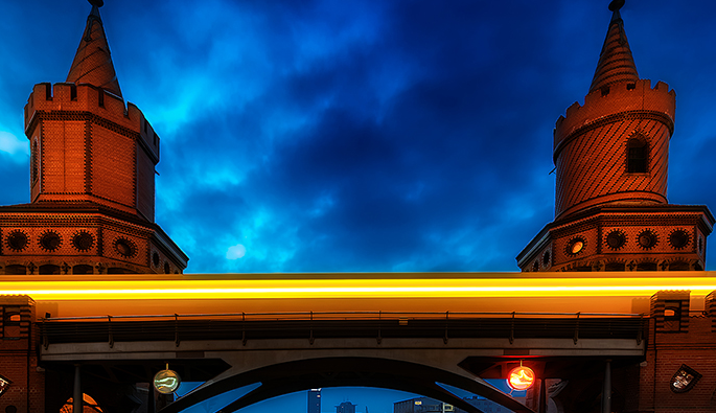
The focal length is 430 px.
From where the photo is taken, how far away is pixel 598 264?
21394 mm

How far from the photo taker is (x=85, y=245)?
19783 mm

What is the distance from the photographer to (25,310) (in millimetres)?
14506

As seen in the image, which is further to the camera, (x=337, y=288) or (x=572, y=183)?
(x=572, y=183)

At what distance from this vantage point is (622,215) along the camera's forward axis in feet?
71.4

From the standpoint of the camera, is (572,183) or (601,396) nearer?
(601,396)

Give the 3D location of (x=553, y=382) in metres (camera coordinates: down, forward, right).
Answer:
(9.33, 22.92, 10.24)

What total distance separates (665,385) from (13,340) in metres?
22.7

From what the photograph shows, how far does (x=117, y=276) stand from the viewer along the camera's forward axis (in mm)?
15502

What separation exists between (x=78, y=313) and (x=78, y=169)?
8.29 meters

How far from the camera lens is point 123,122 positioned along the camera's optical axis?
2242cm

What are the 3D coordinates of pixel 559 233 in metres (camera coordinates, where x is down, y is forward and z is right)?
(1.52, 23.29, 10.50)

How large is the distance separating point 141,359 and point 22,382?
3946mm

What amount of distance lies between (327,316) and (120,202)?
13.1 metres

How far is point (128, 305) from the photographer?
52.5ft

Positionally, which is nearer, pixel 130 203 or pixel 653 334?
pixel 653 334

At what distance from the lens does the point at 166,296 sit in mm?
16093

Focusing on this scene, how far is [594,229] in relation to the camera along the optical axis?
2210 centimetres

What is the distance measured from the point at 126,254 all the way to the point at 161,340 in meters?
7.73

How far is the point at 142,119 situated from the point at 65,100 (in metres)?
3.84

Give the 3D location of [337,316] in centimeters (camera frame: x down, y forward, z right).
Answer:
(415, 1601, -81)
